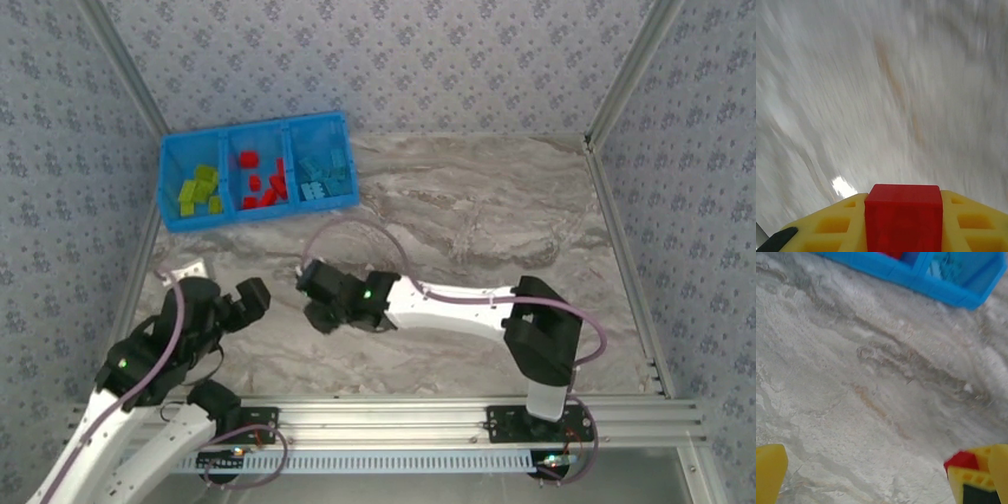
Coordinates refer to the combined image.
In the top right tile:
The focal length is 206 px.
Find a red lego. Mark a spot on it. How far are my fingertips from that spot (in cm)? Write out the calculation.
Where the fingertips would meet: pixel (902, 203), depth ~ 9.3 cm
Red lego: pixel (903, 223), depth ~ 7.6 cm
Forward = object depth - fingertip depth = 7.6 - 9.3 = -1.7 cm
Right of the fingertips ~ 0.0 cm
Down from the fingertips ~ 0.1 cm
Total distance = sqrt(forward**2 + right**2 + down**2) = sqrt((-1.7)**2 + 0.0**2 + 0.1**2) = 1.7 cm
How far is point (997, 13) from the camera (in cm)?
19.5
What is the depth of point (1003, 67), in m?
0.188
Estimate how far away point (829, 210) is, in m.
0.074
